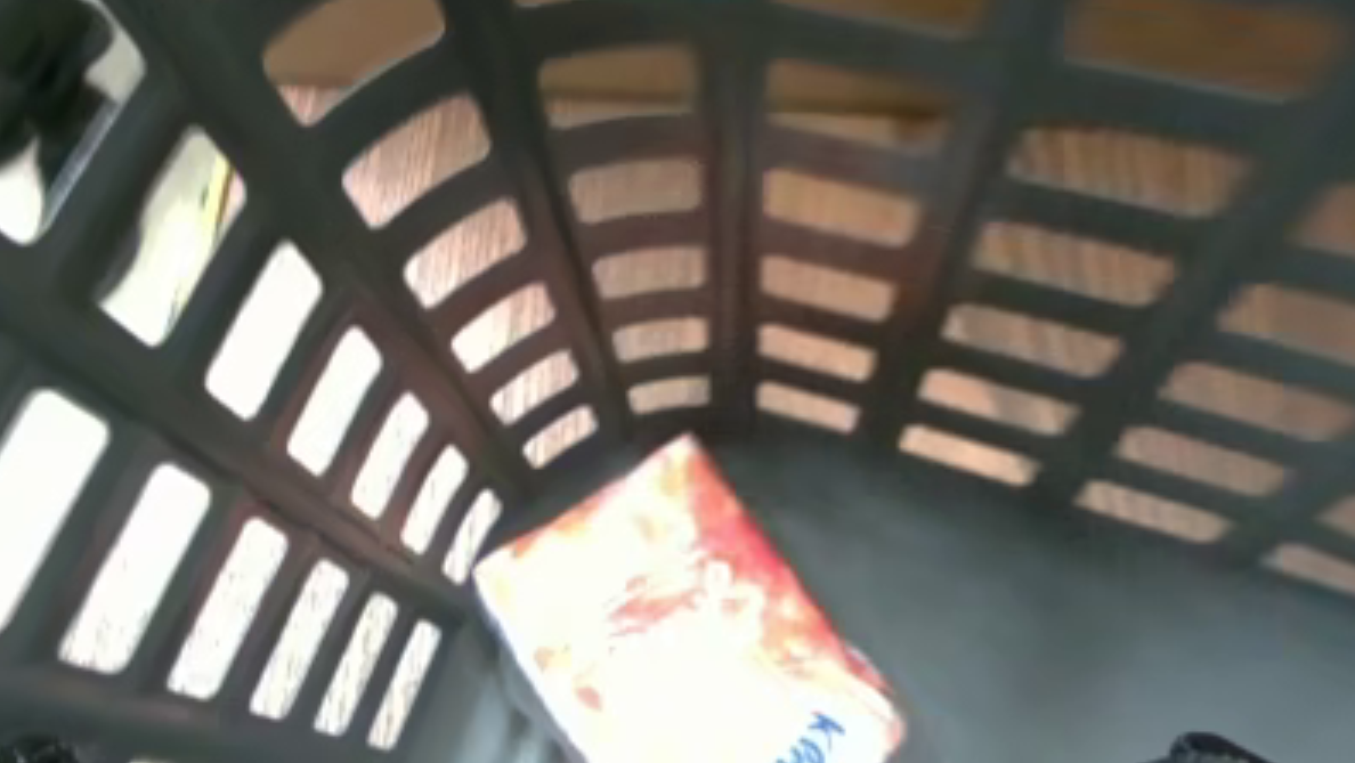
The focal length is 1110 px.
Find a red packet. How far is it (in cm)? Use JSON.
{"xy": [720, 709], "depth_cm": 20.7}
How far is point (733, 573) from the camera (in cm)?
21.8
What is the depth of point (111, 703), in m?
0.144
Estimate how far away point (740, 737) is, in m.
0.205
